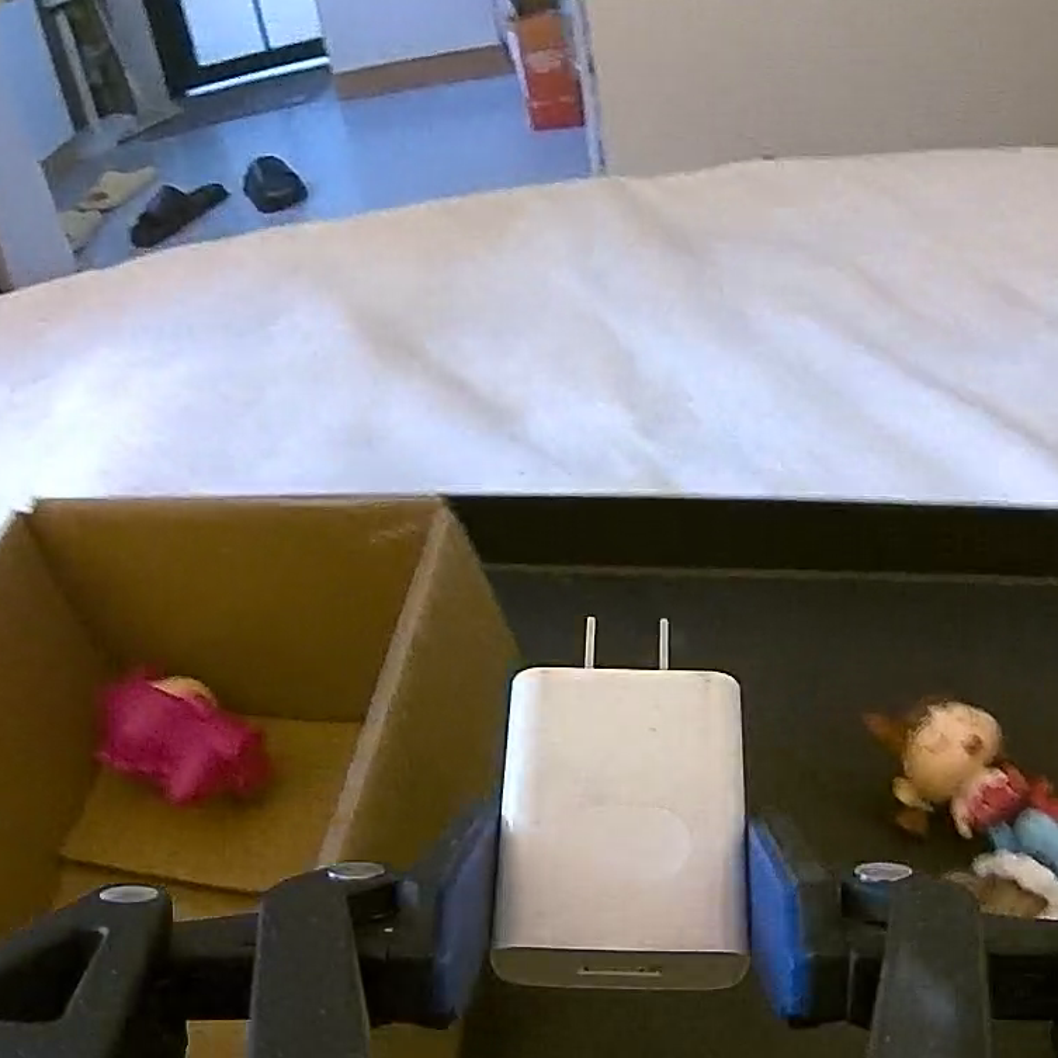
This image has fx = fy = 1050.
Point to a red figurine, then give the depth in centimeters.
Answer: (180,742), 30.2 cm
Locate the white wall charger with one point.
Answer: (620,821)
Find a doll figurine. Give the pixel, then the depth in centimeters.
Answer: (967,763), 28.2 cm
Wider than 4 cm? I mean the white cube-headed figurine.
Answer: Not in the image
